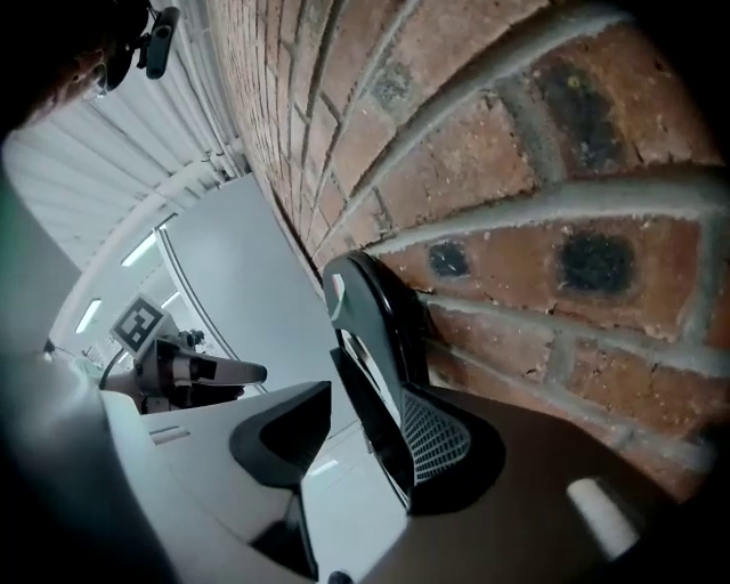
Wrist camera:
Question: Is it the case that the spot at pixel (346, 157) is closer to the camera than the spot at pixel (228, 290)? True or false?
Answer: True.

Question: What's nearer the camera in this picture, the spot at pixel (427, 165) or the spot at pixel (432, 282)?
Answer: Looks like the spot at pixel (427, 165).

Question: Length of the straight line joining the spot at pixel (427, 165) and the spot at pixel (228, 290), in cm? No need to be exact.
Answer: Best guess: 84 cm.

